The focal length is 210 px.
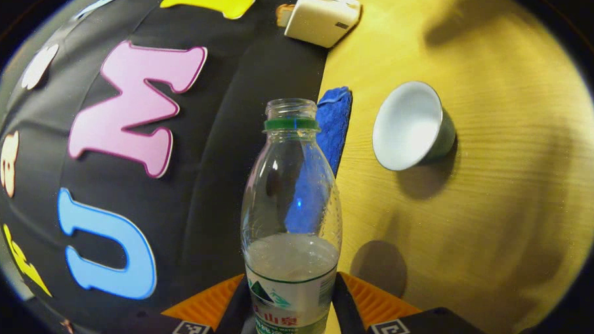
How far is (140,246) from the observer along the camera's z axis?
1.281ft

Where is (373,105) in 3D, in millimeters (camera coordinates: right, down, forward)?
(114, -106, 294)

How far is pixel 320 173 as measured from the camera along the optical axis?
0.107 metres

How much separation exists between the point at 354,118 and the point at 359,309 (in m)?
0.329

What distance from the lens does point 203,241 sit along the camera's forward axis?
47.3 centimetres

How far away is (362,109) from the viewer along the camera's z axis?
327 mm

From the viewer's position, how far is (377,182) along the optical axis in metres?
0.228

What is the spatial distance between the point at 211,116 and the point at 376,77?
0.382 meters

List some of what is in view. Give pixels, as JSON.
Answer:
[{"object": "clear uncapped water bottle", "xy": [290, 202]}, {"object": "teacup", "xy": [409, 126]}]

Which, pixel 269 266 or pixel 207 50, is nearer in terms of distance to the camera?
pixel 269 266

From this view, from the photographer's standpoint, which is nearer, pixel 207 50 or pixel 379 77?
pixel 379 77

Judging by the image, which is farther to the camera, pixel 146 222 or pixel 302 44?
pixel 302 44

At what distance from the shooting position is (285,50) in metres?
0.569

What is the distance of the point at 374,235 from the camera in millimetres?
199

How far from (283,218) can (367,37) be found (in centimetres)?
48.5

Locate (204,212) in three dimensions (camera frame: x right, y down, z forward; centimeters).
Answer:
(-22.7, 12.5, 47.6)

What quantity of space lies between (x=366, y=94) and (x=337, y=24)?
0.345 meters

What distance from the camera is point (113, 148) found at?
371mm
